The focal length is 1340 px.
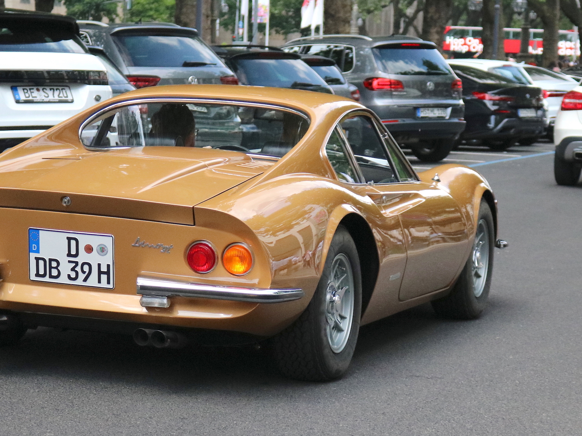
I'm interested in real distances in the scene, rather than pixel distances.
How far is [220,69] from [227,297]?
9.32m

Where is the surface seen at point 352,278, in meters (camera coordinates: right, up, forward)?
(0.26, -0.26, 5.78)

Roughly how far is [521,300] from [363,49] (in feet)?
38.7

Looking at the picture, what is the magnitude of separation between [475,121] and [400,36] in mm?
3882

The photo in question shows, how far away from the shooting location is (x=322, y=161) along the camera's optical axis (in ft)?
19.2

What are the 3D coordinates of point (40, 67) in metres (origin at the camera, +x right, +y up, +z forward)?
(-2.02, 1.21, 10.75)

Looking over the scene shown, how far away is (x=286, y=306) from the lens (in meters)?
5.21

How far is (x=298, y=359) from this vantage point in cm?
550

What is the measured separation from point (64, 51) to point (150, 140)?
16.8ft

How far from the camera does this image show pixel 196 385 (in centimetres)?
553

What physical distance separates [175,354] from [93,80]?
5464 mm

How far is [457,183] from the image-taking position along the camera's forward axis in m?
7.35

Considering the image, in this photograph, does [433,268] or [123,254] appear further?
[433,268]

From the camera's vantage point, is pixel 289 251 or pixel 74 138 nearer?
pixel 289 251

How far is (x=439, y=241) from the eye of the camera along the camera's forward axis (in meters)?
6.75

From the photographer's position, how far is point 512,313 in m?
7.74

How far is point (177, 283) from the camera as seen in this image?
201 inches

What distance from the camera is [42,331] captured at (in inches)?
259

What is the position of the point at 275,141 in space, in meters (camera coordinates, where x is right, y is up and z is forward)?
(-0.07, 0.34, 5.92)

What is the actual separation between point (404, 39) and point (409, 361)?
1379cm

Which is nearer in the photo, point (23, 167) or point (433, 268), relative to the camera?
point (23, 167)
